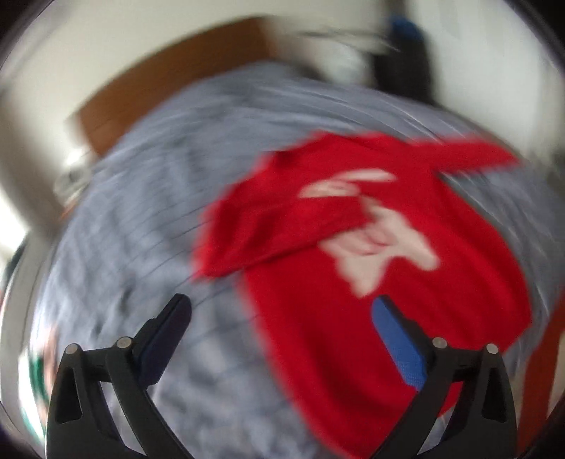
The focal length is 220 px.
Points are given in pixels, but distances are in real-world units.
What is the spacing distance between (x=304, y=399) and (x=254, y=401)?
5.3cm

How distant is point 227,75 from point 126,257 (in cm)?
138.3

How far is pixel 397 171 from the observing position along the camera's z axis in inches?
12.30

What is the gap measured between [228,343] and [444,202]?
0.343m

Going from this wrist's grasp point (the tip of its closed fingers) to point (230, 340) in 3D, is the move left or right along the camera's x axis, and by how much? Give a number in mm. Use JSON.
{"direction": "left", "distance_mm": 56}

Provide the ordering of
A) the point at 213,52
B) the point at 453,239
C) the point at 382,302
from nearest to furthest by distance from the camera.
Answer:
the point at 382,302, the point at 453,239, the point at 213,52

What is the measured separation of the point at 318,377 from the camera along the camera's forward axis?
0.168 m

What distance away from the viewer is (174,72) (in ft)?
3.727

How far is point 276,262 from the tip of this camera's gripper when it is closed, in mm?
137

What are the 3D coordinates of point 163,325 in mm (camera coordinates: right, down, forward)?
(-50, 39, 77)

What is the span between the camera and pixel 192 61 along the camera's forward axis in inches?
44.66

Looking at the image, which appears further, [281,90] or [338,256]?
[281,90]

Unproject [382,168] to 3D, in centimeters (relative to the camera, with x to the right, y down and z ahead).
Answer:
(17.2, -11.1, 32.8)

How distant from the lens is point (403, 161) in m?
0.324

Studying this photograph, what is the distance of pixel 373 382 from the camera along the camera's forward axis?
149 millimetres

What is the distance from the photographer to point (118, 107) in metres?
1.103

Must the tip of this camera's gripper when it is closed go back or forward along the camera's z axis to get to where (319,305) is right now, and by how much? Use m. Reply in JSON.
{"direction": "forward", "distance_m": 0.086}

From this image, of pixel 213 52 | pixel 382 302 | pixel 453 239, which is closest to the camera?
pixel 382 302

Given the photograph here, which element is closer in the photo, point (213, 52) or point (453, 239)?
point (453, 239)

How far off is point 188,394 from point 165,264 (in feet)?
0.701

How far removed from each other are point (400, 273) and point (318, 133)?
15.37 inches

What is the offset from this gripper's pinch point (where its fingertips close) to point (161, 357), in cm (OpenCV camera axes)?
(-4.9, 1.6, -6.2)

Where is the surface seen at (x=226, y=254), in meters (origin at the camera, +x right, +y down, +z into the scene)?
(-0.072, 0.028, 0.280)

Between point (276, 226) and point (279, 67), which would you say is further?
point (279, 67)

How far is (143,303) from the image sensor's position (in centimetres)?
28.8

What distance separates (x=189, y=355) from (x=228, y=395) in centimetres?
7.2

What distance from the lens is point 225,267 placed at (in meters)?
0.272
